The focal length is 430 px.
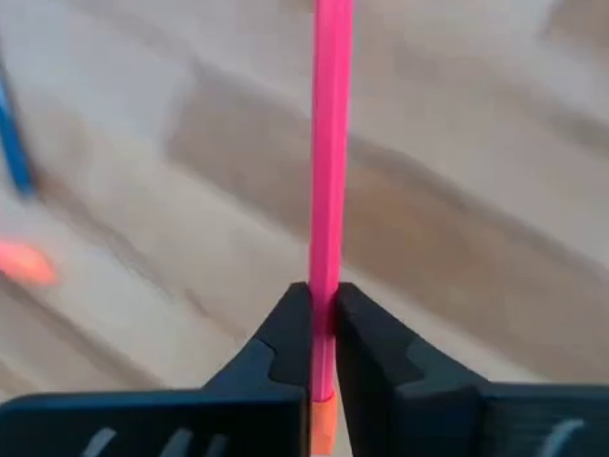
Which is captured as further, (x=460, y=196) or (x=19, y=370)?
(x=19, y=370)

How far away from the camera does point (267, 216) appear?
0.167 meters

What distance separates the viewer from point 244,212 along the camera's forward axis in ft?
0.553

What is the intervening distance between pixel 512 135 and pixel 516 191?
19 mm

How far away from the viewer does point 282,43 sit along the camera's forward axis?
156 mm

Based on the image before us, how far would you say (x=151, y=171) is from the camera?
6.85 inches

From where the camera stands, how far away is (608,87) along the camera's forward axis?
138mm

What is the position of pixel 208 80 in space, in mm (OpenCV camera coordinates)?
(-38, -57, 164)

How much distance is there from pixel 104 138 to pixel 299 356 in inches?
5.87

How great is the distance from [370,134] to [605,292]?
96mm

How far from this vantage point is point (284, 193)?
0.164 metres

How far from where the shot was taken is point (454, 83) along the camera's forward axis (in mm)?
147

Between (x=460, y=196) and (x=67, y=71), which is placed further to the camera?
(x=67, y=71)

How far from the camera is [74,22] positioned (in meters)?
0.172

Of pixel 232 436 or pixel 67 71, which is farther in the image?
pixel 67 71

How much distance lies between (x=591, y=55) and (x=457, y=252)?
75mm

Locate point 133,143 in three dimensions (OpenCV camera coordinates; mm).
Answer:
(-71, -35, 174)

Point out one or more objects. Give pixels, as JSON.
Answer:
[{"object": "pink pencil", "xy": [330, 138]}]
